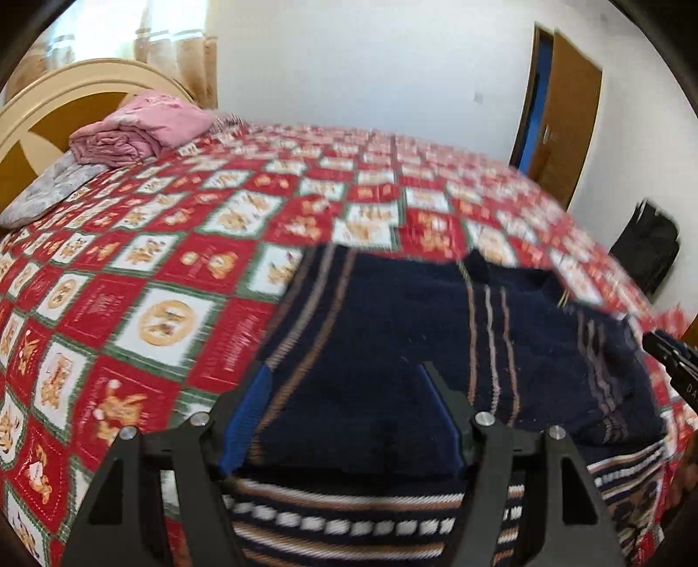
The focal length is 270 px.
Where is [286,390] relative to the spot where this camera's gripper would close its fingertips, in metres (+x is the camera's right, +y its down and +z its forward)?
(-0.032, 0.019, 0.016)

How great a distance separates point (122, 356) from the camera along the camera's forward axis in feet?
0.523

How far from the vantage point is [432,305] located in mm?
202

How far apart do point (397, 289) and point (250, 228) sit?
20.9 cm

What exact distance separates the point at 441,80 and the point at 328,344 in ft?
7.443

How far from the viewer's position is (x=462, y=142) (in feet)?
5.816

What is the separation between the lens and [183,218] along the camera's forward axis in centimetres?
32.4

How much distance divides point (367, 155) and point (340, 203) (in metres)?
0.378

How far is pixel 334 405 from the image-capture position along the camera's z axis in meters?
0.142

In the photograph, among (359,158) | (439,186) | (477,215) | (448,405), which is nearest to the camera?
(448,405)

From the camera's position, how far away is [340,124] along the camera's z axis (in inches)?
67.46

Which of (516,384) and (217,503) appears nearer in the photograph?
(217,503)

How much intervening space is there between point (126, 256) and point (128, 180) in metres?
0.445

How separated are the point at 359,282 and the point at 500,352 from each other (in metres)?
0.125

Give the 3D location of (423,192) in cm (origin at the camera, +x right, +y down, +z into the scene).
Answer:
(15.7, -20.0, 46.5)

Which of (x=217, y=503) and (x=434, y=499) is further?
(x=434, y=499)

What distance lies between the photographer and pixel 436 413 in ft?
0.278

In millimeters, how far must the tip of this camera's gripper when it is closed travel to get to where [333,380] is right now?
28

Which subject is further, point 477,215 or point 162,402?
point 477,215

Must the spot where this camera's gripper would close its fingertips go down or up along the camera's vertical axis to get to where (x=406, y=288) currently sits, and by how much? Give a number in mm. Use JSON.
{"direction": "up", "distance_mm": 42}

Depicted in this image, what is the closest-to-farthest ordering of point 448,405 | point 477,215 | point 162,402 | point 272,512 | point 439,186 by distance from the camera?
1. point 448,405
2. point 272,512
3. point 162,402
4. point 477,215
5. point 439,186

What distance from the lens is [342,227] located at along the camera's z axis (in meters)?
0.344

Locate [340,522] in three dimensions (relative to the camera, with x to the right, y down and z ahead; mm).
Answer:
(-1, 118, 104)

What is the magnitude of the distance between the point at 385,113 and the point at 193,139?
1470 millimetres

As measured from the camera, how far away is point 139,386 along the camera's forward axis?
147mm

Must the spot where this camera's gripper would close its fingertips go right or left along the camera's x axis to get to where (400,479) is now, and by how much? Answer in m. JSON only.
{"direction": "right", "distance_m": 0.033}

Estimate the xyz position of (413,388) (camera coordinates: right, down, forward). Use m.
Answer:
(0.044, 0.056, 0.153)
